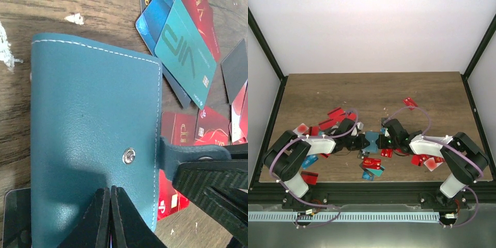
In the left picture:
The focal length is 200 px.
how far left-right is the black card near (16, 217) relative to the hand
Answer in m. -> Just about 0.041 meters to the left.
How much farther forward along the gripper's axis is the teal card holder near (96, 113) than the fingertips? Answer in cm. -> About 1.1 centimeters along the axis.
